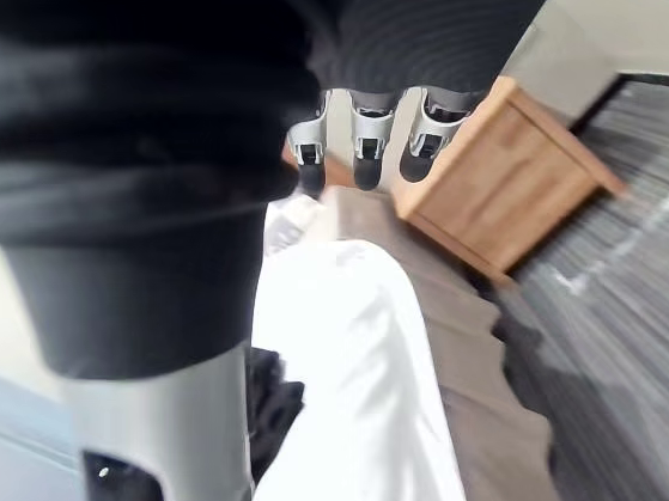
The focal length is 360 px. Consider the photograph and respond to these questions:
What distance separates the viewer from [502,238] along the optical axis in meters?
1.01

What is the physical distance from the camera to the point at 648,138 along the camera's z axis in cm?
97.0

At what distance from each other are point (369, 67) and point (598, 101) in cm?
142.7

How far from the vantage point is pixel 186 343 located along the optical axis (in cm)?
6.0

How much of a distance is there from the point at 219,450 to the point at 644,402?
87.8 centimetres

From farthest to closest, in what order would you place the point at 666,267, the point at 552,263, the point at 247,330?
1. the point at 552,263
2. the point at 666,267
3. the point at 247,330

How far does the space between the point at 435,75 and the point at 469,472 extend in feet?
1.70

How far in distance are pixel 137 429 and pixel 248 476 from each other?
1.17 inches

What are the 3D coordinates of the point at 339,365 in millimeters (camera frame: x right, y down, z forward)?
(6, 161, 504)

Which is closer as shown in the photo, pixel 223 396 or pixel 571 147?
pixel 223 396

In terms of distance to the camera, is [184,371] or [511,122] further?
[511,122]

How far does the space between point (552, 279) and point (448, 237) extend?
31.0 centimetres

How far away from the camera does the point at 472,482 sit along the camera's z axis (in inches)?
17.87

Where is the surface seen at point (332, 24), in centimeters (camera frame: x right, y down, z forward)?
(0.0, -3.9, 6.3)

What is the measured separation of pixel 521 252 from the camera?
1.03 meters

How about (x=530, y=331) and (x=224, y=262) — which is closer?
(x=224, y=262)

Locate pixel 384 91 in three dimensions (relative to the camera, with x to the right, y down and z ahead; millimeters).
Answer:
(13, -41, 95)

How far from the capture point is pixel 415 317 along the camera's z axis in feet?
1.95

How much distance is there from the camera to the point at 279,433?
17.27 inches

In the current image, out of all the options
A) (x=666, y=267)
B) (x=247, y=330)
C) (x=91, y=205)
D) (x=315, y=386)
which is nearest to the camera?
(x=91, y=205)

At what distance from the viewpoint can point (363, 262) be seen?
2.342 feet

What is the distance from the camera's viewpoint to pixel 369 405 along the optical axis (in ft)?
1.47

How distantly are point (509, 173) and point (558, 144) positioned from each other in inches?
4.79
